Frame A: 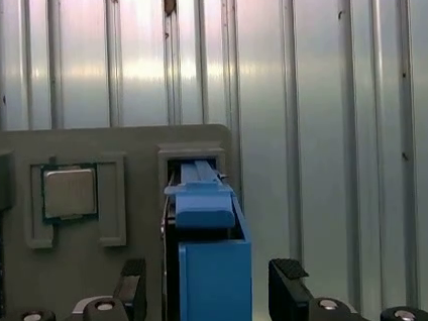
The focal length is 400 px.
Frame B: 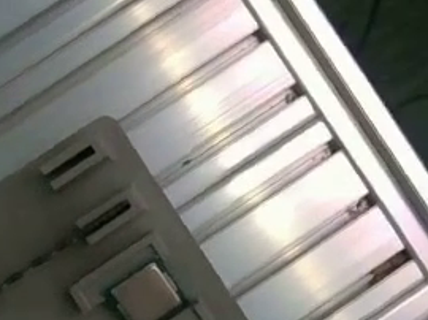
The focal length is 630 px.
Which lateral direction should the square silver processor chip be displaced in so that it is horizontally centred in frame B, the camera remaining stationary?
right
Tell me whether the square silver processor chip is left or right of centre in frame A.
left
